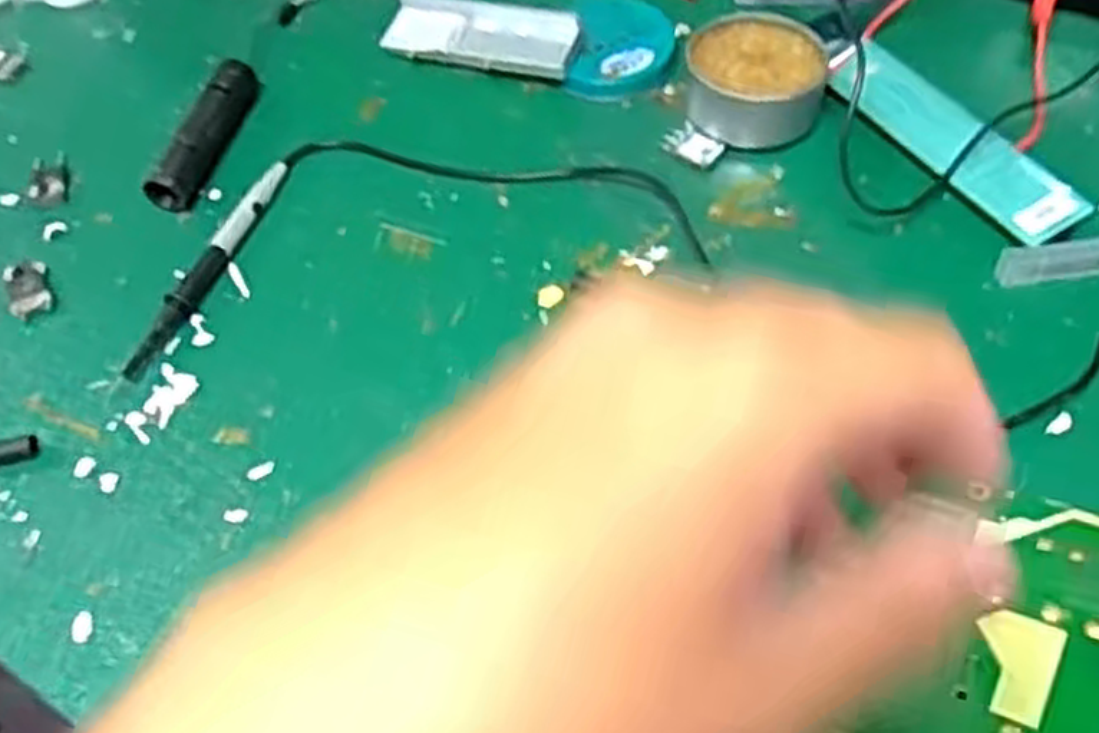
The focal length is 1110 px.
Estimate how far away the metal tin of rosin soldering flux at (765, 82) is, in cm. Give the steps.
Edges: (685, 80), (828, 80)
Physical size ≈ 6.7 cm
Size in pixels = 828 − 685 = 143 px
Distance = focal length × physical size ÷ size in pixels = 1110 × 6.7 ÷ 143 = 52.0 cm
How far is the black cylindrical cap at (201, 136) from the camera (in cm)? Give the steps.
Edges: (248, 65), (159, 208)
Physical size ≈ 7.9 cm
Size in pixels = √((248 − 159)² + (208 − 65)²) = 168 px
Distance = focal length × physical size ÷ size in pixels = 1110 × 7.9 ÷ 168 = 52.2 cm
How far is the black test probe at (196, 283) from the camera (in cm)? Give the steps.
Edges: (288, 161), (124, 380)
Physical size ≈ 11.7 cm
Size in pixels = √((288 − 124)² + (380 − 161)²) = 274 px
Distance = focal length × physical size ÷ size in pixels = 1110 × 11.7 ÷ 274 = 47.4 cm
